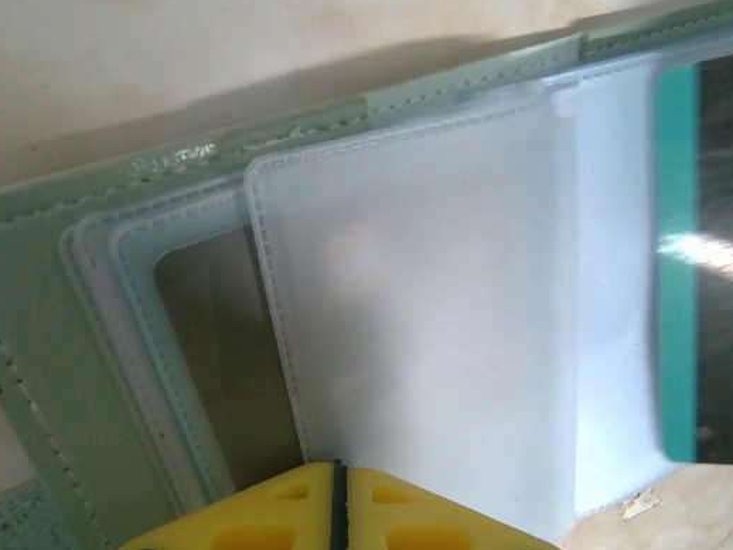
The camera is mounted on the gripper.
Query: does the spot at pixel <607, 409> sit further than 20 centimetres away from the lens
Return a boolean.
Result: false
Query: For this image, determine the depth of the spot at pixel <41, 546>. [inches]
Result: around 3.1 inches
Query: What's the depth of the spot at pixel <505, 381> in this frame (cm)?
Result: around 10.6 centimetres
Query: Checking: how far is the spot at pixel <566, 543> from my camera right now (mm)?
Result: around 150 millimetres
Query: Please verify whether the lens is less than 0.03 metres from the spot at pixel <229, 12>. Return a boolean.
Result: false
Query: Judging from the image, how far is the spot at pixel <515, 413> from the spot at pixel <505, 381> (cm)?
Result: around 0.9 centimetres
